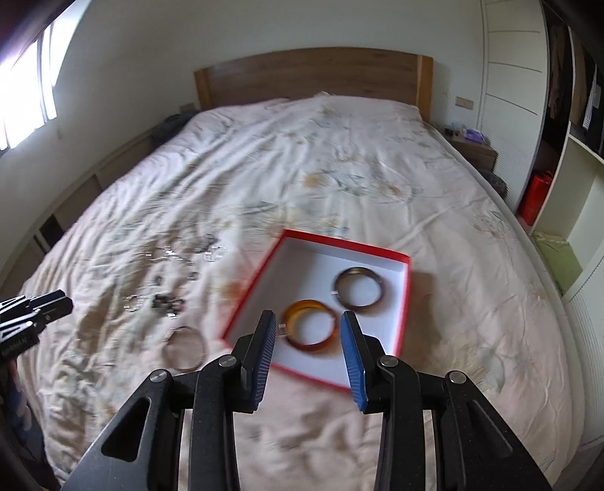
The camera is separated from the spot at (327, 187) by 0.546 m.
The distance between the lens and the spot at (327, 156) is 0.691 m.
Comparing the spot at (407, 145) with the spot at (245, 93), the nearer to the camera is the spot at (407, 145).
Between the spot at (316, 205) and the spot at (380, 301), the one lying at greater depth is the spot at (316, 205).
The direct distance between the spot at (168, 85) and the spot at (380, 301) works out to 2.379 m.
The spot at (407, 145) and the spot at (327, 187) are 0.511 m apart.
